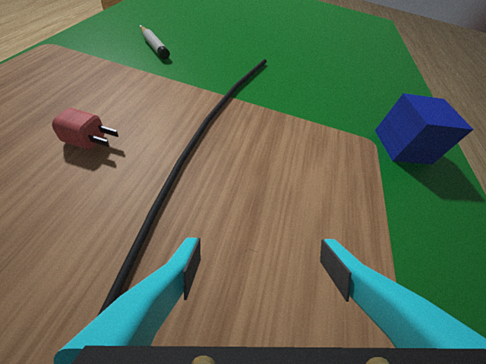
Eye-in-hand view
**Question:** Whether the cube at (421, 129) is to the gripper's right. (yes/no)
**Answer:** yes

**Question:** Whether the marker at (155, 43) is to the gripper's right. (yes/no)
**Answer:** no

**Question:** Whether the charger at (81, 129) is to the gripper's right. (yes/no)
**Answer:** no

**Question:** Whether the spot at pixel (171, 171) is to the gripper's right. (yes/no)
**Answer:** no

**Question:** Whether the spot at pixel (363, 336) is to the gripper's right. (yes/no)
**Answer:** yes

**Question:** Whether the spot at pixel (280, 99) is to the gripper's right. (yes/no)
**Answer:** yes

